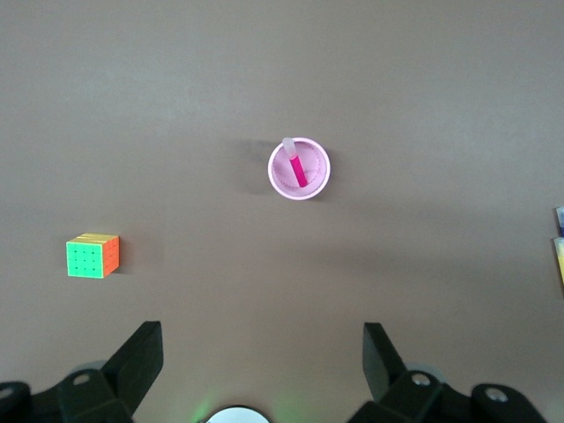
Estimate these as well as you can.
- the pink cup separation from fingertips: 44.9 centimetres.
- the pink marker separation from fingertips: 35.4 centimetres.
